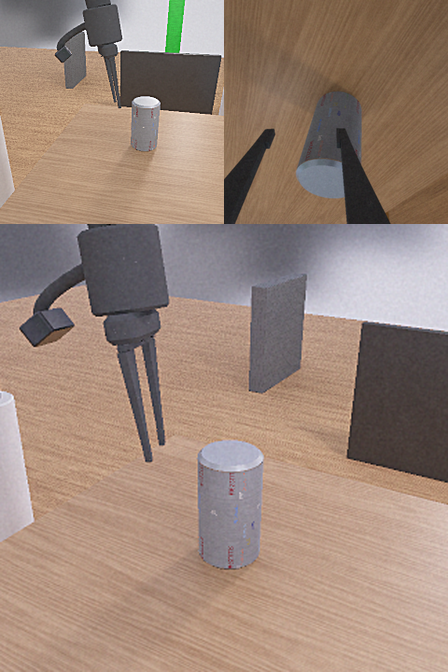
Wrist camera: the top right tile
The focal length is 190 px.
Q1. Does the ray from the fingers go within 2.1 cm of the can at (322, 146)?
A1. no

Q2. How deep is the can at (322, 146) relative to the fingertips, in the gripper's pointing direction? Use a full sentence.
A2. Along where the gripper points, the separation between its tips and the can at (322, 146) is 2.5 cm.

